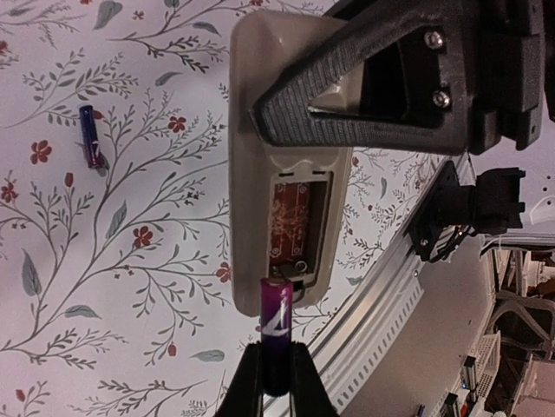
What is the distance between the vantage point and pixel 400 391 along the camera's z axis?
0.381 m

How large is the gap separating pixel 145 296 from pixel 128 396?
0.087m

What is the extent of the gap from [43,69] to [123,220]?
129mm

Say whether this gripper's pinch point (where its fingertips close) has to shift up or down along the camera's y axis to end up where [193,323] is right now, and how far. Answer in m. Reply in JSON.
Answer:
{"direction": "down", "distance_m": 0.041}

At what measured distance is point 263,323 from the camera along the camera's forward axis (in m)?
0.087

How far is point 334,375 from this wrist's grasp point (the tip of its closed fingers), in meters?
0.259

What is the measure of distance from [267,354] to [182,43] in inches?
9.23

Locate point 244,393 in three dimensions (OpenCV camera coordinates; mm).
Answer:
(-7, 47, 63)

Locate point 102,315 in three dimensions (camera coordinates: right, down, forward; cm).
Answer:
(-12.2, 7.9, 17.6)

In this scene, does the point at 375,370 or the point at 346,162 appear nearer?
the point at 346,162

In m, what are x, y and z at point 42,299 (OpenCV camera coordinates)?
(-0.159, 0.065, 0.152)

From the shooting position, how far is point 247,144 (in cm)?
9.7

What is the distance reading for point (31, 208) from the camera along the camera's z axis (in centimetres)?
15.2

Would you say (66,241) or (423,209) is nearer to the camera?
(66,241)

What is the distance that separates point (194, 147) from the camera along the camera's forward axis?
0.220 meters

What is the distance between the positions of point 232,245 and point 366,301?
0.864 feet

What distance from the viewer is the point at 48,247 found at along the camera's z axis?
6.20 inches

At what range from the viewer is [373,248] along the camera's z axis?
337 mm

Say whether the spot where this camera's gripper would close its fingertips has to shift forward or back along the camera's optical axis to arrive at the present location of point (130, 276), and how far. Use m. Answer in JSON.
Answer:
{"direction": "forward", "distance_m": 0.097}

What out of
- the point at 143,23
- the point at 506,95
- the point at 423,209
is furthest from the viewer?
the point at 423,209

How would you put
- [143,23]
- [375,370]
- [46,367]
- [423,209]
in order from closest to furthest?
1. [46,367]
2. [143,23]
3. [375,370]
4. [423,209]

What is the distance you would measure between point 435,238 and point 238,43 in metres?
0.422

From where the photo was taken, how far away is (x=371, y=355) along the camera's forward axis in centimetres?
33.5

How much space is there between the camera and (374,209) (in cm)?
33.9

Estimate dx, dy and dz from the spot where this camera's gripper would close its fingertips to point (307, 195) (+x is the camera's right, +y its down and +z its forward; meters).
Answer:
(0.013, -0.056, 0.026)

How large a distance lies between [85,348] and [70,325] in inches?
0.81
